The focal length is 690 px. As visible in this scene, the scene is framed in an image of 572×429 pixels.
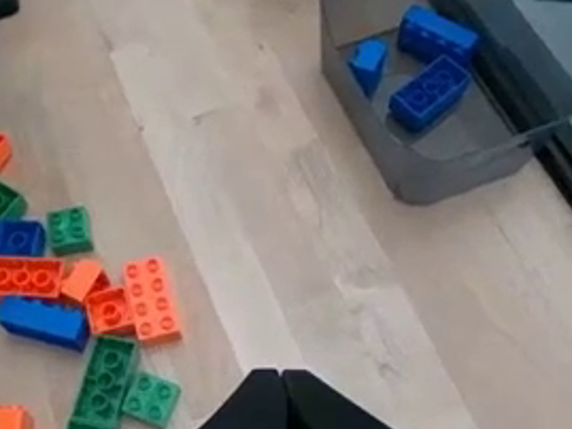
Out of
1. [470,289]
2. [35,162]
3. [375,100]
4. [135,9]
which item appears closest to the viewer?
[470,289]

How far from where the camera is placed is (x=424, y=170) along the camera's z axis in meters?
0.533

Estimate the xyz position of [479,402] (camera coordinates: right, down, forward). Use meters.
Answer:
(0.139, 0.137, 0.505)

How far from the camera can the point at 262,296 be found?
53.5 cm

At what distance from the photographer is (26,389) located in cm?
49.0

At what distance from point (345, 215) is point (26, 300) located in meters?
0.262

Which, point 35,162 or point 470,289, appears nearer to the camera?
point 470,289

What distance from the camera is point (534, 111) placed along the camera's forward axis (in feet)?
1.928

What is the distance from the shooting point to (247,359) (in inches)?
20.08

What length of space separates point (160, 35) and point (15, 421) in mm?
380

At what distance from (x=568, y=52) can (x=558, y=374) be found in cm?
142.8

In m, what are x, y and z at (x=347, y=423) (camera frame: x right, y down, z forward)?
(0.007, 0.025, 0.083)

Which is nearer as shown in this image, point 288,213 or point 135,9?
point 288,213

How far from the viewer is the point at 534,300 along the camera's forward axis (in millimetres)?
545

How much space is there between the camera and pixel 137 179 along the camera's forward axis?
0.580 m

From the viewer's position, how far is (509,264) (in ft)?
1.835

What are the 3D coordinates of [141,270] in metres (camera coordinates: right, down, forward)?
(-0.111, 0.043, 0.517)

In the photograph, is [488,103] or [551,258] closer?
[551,258]

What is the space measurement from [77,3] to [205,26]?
130mm

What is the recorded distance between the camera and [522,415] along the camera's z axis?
1.647 feet

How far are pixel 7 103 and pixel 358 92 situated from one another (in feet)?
1.022

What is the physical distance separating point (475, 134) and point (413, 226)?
0.353 feet

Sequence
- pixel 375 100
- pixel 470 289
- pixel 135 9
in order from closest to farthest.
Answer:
pixel 470 289
pixel 375 100
pixel 135 9
